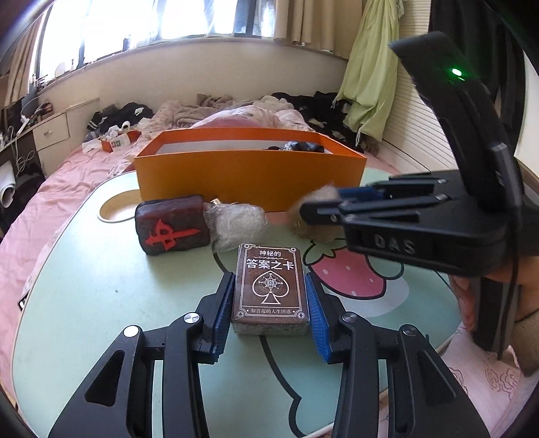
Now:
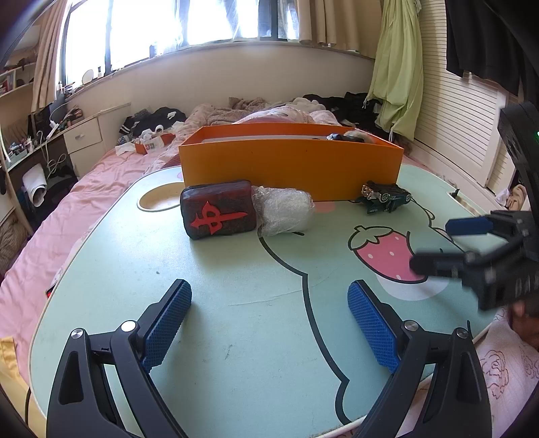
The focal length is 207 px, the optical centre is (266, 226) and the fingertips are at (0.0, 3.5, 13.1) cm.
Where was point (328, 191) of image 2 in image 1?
[285, 201]
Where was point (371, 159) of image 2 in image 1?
[330, 169]
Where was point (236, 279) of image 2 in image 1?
[190, 297]
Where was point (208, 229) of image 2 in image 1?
[162, 246]
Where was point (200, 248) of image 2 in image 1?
[156, 264]
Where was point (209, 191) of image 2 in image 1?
[162, 208]
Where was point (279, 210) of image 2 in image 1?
[231, 227]
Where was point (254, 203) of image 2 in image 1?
[206, 220]
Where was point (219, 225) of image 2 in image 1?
[173, 242]
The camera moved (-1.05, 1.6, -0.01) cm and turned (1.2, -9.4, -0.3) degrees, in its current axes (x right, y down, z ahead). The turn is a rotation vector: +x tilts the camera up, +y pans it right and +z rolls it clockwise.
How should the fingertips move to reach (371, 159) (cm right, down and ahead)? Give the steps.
In image 1: (330, 169)
Lens distortion: too large to triangulate
Estimated depth: about 18.7 cm
Right of the camera: about 10.8 cm
Down from the camera: about -7.0 cm
From the fingertips = (right, down, depth) - fingertips = (10.8, -7.0, 18.7) - (0.0, 3.5, 13.1) = (10.8, -10.5, 5.6) cm
Would closing now pinch that exact spot? no
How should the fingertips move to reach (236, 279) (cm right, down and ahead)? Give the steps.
In image 1: (190, 297)
Lens distortion: too large to triangulate
Estimated depth: about 13.3 cm
Right of the camera = (x - centre x) * depth / focal length = (236 - 266) * 13.3 / 207 = -1.9 cm
Down from the camera = (y - centre y) * depth / focal length = (279 - 226) * 13.3 / 207 = 3.4 cm
From the fingertips = (right, down, depth) - fingertips = (-1.9, 3.4, 13.3) - (0.0, 3.5, 13.1) = (-1.9, -0.1, 0.2) cm
Would closing now pinch that exact spot? yes
